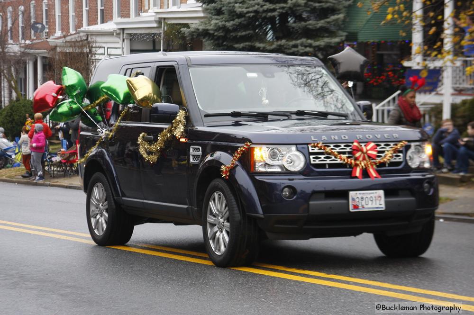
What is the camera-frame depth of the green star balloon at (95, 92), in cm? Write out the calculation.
Opposite edges: (94, 82), (94, 101)
Real size across the view ≈ 23.6 cm
Size in the image = 101 − 82 = 19 px
Focal length ≈ 840 px
Distance from the camera = focal length × real size ÷ size in the image = 840 × 23.6 ÷ 19 = 1043.4 cm
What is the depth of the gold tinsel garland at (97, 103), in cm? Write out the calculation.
Opposite edges: (84, 109), (107, 96)
Real size across the view ≈ 32.1 cm
Size in the image = √((107 − 84)² + (109 − 96)²) = 26 px
Distance from the camera = focal length × real size ÷ size in the image = 840 × 32.1 ÷ 26 = 1037.1 cm
